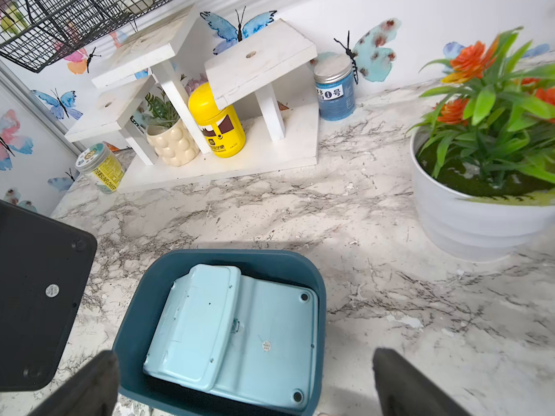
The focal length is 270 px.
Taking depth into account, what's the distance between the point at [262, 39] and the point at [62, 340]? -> 448 mm
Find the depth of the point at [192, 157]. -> 553 mm
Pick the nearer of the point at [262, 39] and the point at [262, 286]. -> the point at [262, 286]
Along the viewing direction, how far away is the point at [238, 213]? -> 454 mm
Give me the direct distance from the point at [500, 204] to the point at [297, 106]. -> 413 mm
